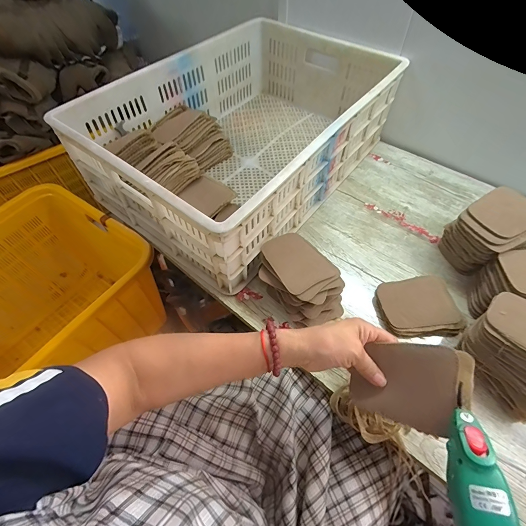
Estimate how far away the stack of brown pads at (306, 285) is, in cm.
49.6
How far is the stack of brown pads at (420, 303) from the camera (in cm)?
49.1
